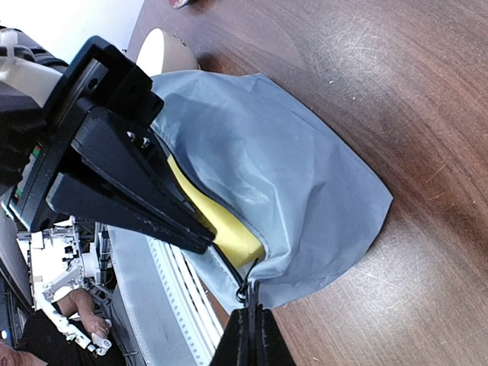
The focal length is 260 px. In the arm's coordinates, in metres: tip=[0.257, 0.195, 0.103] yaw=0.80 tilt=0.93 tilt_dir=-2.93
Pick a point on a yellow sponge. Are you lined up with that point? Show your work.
Yellow sponge: pixel (241, 247)
Where the gripper would land if lowered vertically: (358, 266)
Offset right in the picture: about -0.021 m
Offset up in the picture: about 0.026 m
Picture right, in the arm's axes = (cos(yaw), sin(yaw)) = (cos(0.80), sin(0.80)) = (0.697, 0.717)
Picture up, in the arm's axes = (-sin(yaw), cos(yaw)) = (-0.717, 0.697)
Move = offset right * picture right + offset up * picture up = -0.021 * (0.697, 0.717) + 0.026 * (-0.717, 0.697) = (-0.033, 0.003) m
Goal = tip + move = (0.257, 0.195) + (-0.033, 0.003) = (0.224, 0.198) m
Distance to move = sqrt((-0.033)^2 + 0.003^2) = 0.033 m
Lined up (within 0.02 m)? 0.033 >= 0.02, so no
